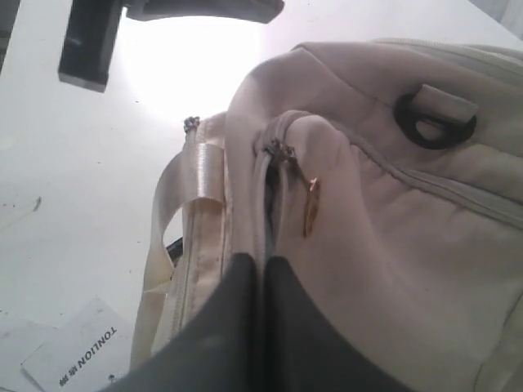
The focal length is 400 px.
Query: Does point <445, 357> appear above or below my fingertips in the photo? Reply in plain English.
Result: In the photo, point <445, 357> is below the fingertips.
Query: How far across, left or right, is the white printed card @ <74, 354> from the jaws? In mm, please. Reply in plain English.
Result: For the fingers to line up with the white printed card @ <74, 354>, the hand should shift 132 mm left.
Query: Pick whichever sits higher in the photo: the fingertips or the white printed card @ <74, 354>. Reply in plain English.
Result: The fingertips are higher in the photo.
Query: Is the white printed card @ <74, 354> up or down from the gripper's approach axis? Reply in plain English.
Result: For pointing at the white printed card @ <74, 354>, the required vertical shift in the end effector's frame is down.
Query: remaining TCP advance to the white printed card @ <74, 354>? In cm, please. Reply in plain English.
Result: The remaining forward travel before the fingers are even with the white printed card @ <74, 354> is 13.0 cm.
